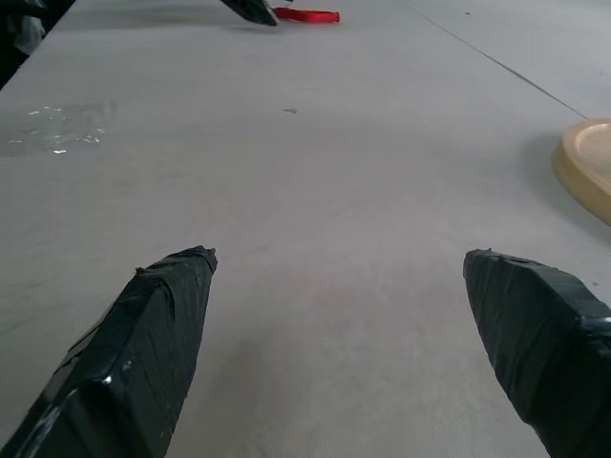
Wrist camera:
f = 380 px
The distance between the lens and point x=162, y=184 is 17.9cm.
The camera is separated from point x=127, y=325 by 6.1cm.
Point x=58, y=215 is at a depth of 16.0cm.
Measured from the camera, the farther of point x=379, y=309 and point x=244, y=395 is point x=379, y=309.
Seen from the camera, point x=465, y=398 lies at a depth of 11.4cm.
The straight-line distance between point x=58, y=215 and point x=162, y=184 is 4.5cm.
Point x=583, y=335 lies at roughly 5.9cm from the camera.
